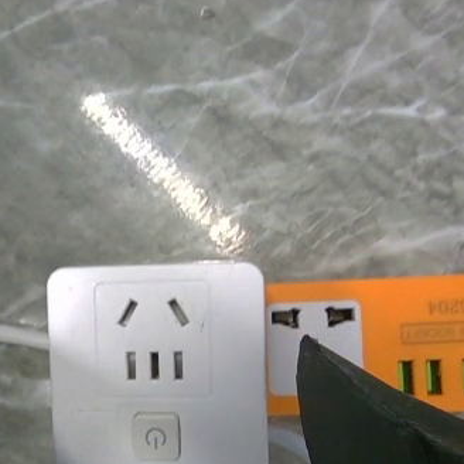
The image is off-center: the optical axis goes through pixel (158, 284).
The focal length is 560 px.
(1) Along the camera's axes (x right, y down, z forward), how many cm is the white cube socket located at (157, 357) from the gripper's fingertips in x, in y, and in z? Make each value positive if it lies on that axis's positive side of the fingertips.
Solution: [0.5, 0.1, 0.0]
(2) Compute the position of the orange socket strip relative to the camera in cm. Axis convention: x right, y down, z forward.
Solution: [10.5, 2.0, 19.6]
